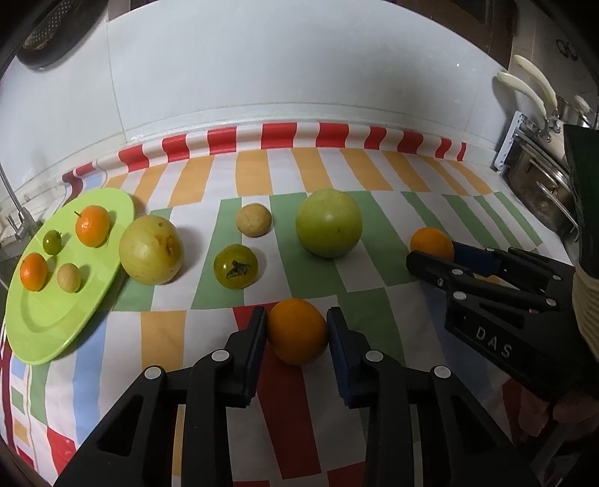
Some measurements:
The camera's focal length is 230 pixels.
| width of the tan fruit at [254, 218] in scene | 3cm |
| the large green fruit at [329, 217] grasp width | 5cm |
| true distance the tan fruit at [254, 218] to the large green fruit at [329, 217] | 6cm |
